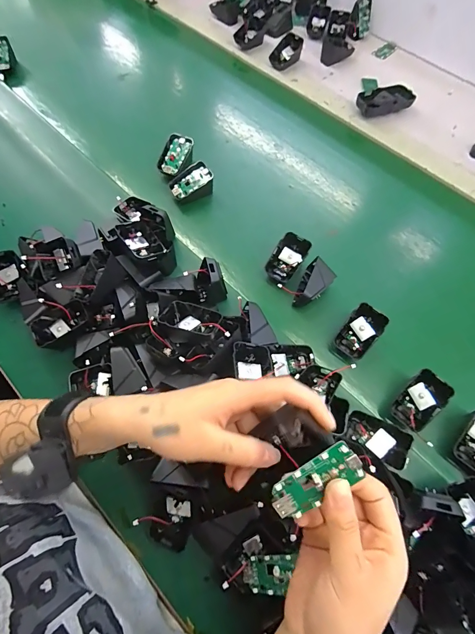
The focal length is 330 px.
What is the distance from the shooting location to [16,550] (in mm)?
210

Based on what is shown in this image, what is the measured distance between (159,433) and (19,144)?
0.634 metres

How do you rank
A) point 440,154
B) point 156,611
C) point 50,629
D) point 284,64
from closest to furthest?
point 50,629
point 156,611
point 440,154
point 284,64

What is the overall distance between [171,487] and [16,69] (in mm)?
871

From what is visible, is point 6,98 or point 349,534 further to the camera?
point 6,98

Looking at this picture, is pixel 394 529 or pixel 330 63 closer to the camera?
pixel 394 529

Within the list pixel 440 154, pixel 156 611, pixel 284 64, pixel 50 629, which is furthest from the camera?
pixel 284 64

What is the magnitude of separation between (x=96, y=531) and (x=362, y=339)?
380 millimetres

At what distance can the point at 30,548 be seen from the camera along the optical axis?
0.218 metres

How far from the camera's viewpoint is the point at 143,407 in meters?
0.253

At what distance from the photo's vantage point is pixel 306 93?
65.4 cm

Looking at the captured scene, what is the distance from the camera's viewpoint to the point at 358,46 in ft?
2.388

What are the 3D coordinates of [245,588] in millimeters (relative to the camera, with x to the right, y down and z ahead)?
(8, 273, 330)

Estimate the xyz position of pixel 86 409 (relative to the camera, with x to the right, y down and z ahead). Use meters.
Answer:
(-0.127, 0.078, 0.276)

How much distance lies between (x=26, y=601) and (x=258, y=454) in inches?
6.36

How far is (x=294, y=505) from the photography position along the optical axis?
22.3cm

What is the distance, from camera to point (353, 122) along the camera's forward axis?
0.629 metres

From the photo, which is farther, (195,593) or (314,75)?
(314,75)

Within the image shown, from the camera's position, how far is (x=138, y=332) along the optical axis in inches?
16.61

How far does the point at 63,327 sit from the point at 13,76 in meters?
0.630

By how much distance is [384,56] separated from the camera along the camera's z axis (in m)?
0.728

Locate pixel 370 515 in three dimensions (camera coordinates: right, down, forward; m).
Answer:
(0.094, 0.141, 0.233)

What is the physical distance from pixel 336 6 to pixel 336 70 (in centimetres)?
17.7
